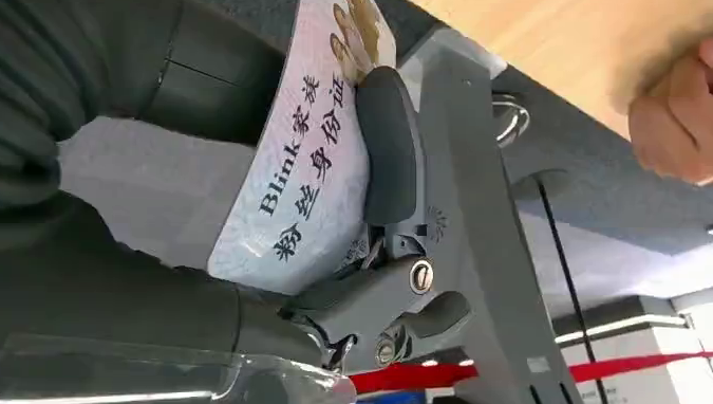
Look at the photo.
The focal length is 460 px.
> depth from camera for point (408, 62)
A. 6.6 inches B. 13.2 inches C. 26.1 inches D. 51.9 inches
D
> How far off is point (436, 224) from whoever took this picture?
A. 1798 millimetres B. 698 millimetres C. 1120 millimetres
C
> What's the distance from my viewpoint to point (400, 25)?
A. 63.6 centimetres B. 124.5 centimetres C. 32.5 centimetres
B
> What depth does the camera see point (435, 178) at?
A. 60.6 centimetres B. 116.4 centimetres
B
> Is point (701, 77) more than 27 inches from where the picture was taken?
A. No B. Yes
A
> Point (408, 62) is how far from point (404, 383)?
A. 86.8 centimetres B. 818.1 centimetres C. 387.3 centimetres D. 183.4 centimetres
A
